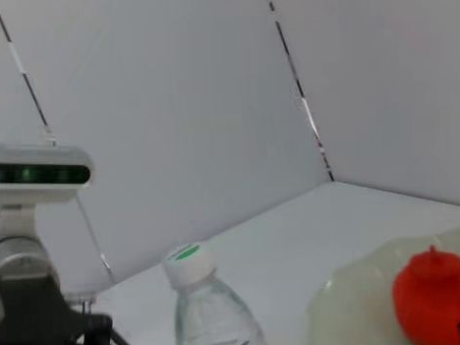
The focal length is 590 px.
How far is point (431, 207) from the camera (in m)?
0.763
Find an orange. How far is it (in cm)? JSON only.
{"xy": [437, 297], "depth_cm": 47.5}
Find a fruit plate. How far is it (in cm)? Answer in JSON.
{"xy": [356, 323], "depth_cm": 52.4}
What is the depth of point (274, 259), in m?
0.786
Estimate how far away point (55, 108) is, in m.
0.888
